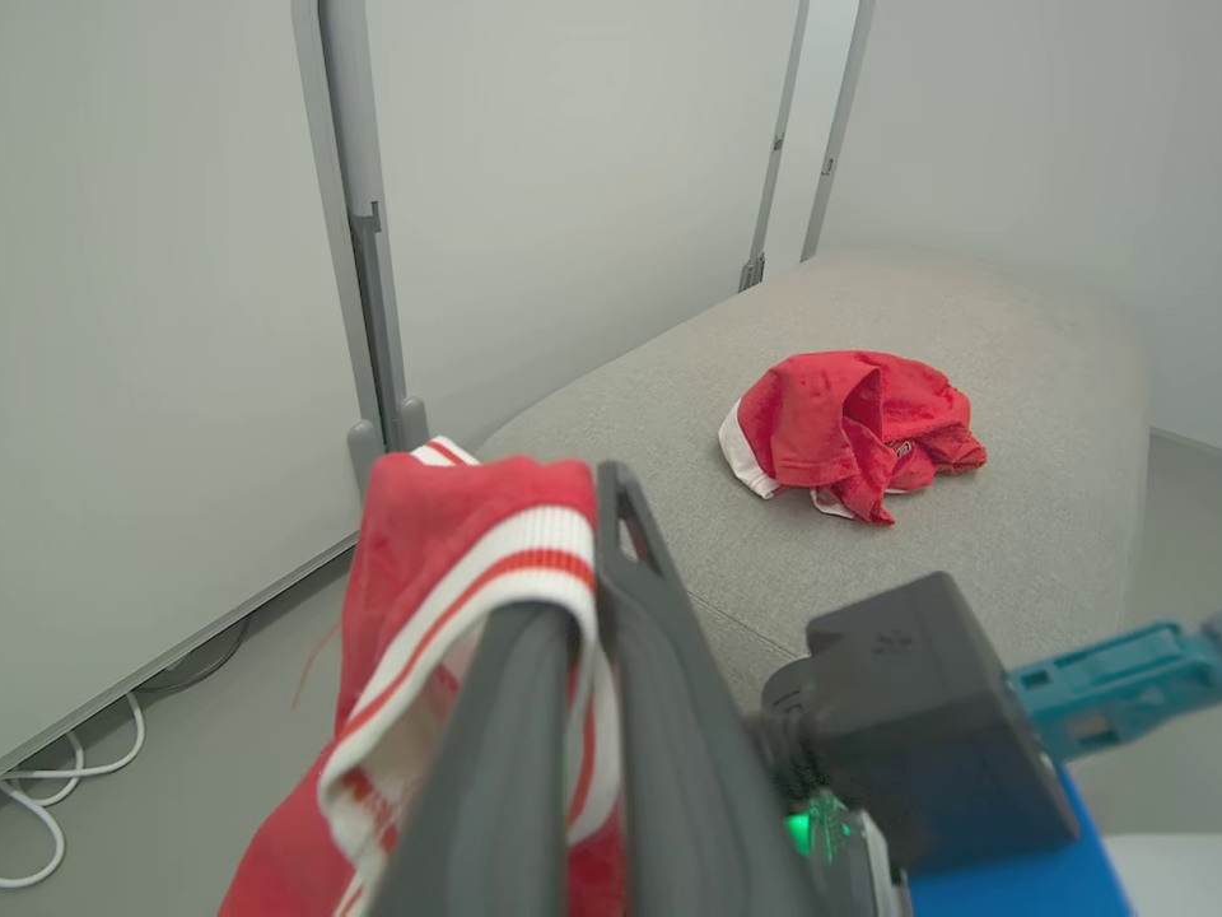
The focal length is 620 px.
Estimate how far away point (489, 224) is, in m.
0.85
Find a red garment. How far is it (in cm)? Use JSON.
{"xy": [845, 428], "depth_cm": 49.0}
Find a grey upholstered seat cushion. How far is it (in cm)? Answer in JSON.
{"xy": [1021, 526], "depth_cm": 49.8}
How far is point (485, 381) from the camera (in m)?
0.96
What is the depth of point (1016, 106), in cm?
112.7
